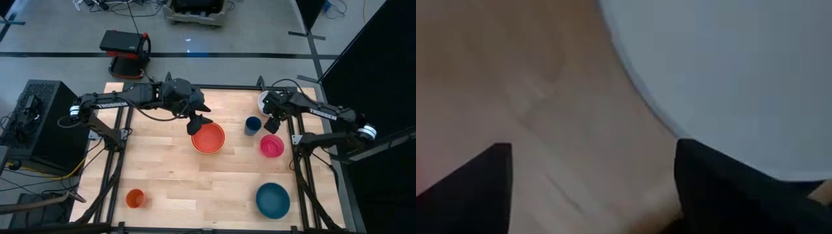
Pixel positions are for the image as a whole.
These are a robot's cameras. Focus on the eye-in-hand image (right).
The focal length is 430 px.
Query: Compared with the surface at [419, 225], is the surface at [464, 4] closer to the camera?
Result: no
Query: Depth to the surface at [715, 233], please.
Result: 90 mm
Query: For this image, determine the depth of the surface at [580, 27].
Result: 182 mm
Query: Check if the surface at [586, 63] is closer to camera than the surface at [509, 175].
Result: no
